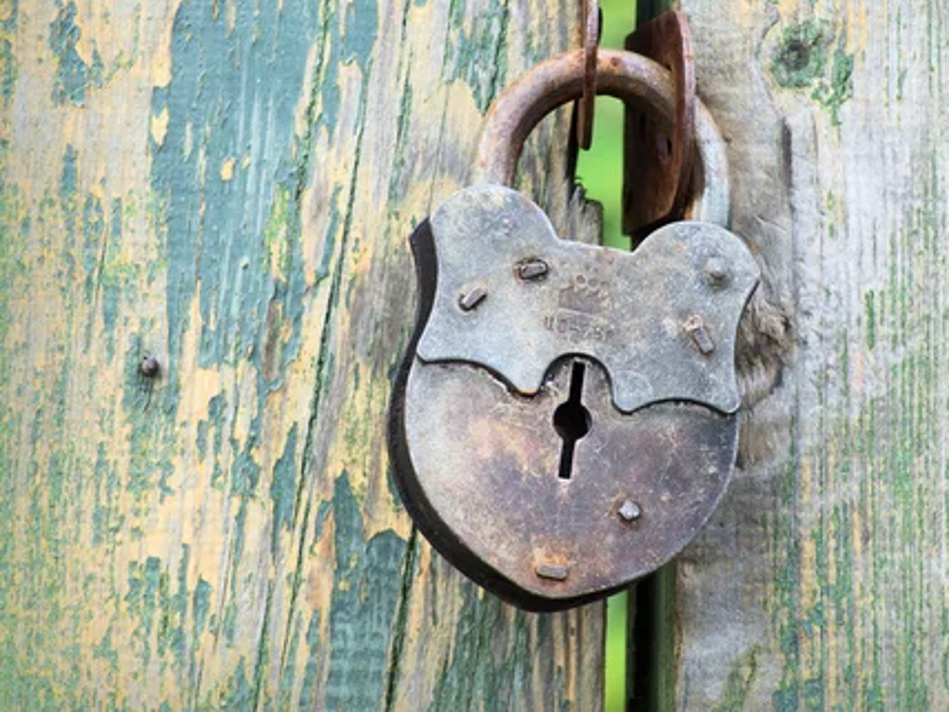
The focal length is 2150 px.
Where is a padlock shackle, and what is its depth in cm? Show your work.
Position in the image: (619, 85)
Edges: (495, 100), (723, 143)
Span in the image = √((723 − 495)² + (143 − 100)²) = 232 px
Physical span ≈ 5.5 cm
Distance from the camera = focal length × physical span ÷ span in the image = 2150 × 5.5 ÷ 232 = 51.0 cm
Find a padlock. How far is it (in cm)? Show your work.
Position in the image: (570, 369)
Edges: (539, 608), (606, 54)
Span in the image = √((606 − 539)² + (608 − 54)²) = 558 px
Physical span ≈ 12.8 cm
Distance from the camera = focal length × physical span ÷ span in the image = 2150 × 12.8 ÷ 558 = 49.3 cm
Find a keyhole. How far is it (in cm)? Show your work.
Position in the image: (570, 420)
Edges: (564, 477), (579, 362)
Span in the image = √((579 − 564)² + (477 − 362)²) = 116 px
Physical span ≈ 2.7 cm
Distance from the camera = focal length × physical span ÷ span in the image = 2150 × 2.7 ÷ 116 = 50.0 cm
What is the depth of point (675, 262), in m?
0.500
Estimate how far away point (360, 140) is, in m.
0.531
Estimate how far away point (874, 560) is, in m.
0.541
